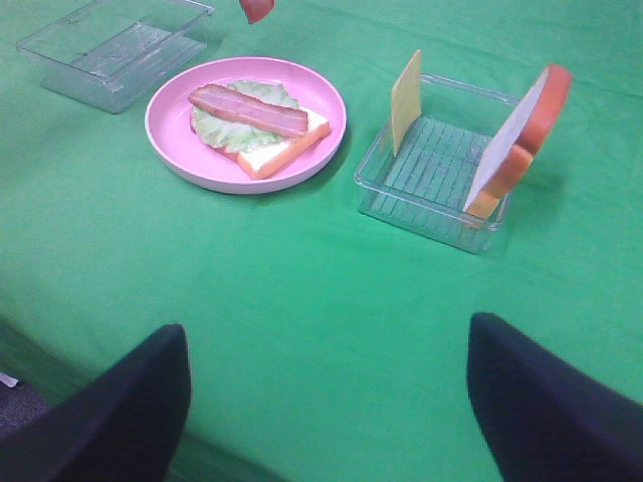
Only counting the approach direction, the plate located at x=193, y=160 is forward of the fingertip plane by 0.40 m.
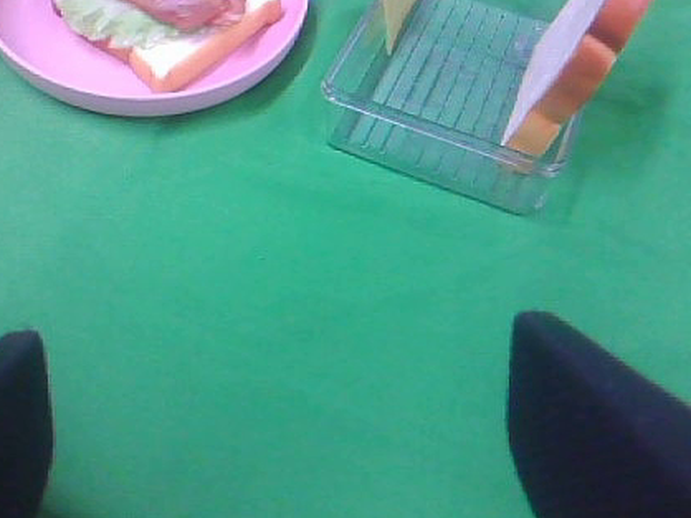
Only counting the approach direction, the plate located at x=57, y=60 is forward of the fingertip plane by 0.40 m.
